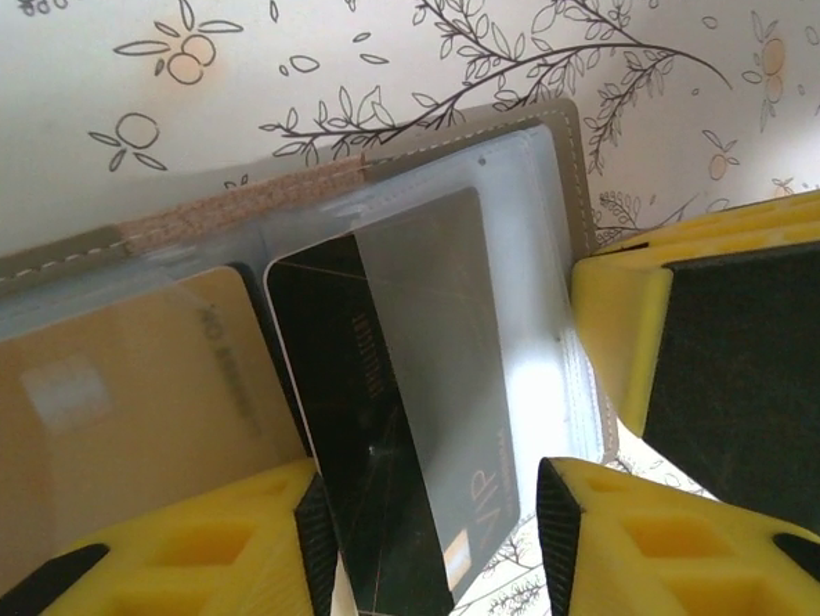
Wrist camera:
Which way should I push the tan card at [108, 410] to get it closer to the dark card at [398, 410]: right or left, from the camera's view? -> right
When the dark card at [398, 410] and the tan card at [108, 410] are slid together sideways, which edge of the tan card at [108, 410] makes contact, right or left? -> right
